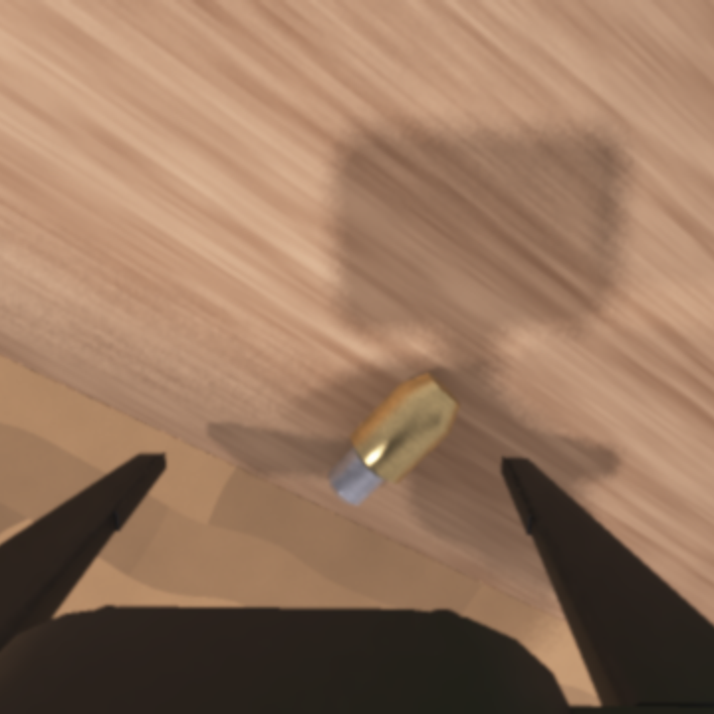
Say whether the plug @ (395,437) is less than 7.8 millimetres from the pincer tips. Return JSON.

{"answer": false}

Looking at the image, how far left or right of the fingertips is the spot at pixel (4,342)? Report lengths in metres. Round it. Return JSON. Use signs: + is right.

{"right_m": -0.08}

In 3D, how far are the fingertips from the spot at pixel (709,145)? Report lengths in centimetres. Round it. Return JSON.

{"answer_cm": 13}

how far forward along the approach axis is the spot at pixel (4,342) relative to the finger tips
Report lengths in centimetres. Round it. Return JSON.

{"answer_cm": 2}

